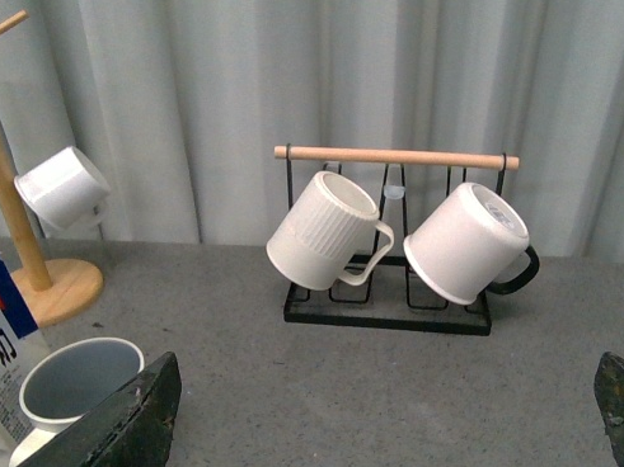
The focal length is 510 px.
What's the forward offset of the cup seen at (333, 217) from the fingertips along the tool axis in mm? 348mm
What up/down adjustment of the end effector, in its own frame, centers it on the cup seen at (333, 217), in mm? Down 138mm
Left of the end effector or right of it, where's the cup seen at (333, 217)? Left
